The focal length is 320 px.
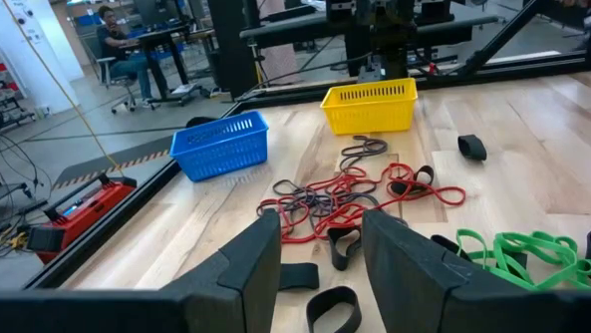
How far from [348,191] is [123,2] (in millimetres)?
4653

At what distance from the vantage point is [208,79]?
15.995 feet

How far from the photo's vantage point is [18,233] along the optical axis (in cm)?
218.6

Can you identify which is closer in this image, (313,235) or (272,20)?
(313,235)

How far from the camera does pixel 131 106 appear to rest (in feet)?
14.88

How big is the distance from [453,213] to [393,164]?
0.12 metres

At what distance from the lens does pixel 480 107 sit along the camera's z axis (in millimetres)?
545

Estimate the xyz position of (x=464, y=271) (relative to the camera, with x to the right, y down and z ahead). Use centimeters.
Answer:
(3.4, 2.1, 6.4)

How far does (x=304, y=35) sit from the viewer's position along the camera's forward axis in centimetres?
109.3

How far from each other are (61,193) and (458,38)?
118.96 inches

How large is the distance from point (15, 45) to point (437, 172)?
564.4 centimetres

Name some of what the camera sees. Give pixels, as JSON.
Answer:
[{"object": "bands", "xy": [370, 187]}]

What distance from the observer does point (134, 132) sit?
12.120ft

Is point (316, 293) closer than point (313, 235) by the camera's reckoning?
Yes

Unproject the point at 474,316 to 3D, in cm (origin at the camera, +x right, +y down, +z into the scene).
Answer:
(2.8, 2.4, 5.1)

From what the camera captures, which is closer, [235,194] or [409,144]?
[235,194]

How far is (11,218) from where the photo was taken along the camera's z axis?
7.940ft

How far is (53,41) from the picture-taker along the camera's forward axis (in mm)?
4168
